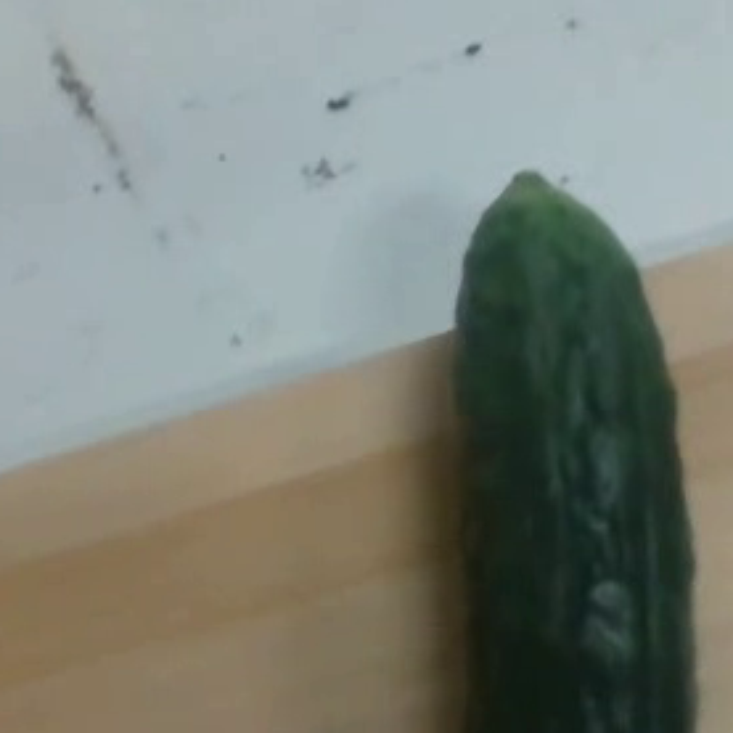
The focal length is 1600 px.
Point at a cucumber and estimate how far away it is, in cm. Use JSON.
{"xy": [575, 519], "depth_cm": 27.3}
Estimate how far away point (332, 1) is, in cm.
35.6
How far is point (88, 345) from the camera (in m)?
0.332
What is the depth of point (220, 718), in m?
0.301
